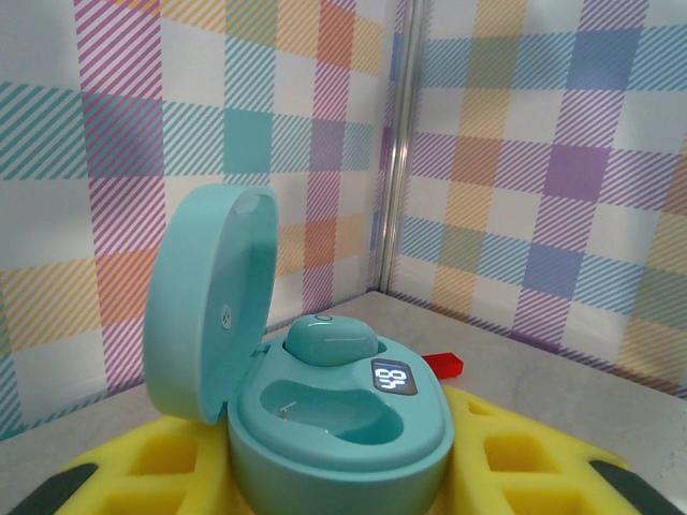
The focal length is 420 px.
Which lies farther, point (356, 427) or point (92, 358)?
point (92, 358)

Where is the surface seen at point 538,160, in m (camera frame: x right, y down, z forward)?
(0.357, -0.175, 0.744)

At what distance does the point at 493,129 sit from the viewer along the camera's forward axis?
782 millimetres

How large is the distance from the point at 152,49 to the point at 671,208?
2.480ft

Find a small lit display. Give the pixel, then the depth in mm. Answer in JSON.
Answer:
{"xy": [394, 378], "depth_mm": 82}

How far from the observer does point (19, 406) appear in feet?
1.457

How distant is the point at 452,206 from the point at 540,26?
34.3 centimetres

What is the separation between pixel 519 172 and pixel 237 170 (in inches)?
19.85

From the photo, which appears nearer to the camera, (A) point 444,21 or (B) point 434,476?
(B) point 434,476

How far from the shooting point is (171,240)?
5.6 centimetres

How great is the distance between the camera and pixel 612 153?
0.673m

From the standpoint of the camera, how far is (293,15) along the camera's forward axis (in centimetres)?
61.0

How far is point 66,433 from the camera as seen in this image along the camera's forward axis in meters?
0.434

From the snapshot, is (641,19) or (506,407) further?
(641,19)

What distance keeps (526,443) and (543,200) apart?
77.3 centimetres

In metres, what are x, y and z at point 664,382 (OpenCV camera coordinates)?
(0.533, 0.201, 0.678)

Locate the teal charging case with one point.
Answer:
(338, 429)

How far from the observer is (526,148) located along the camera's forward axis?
29.65 inches

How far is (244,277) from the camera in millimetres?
93
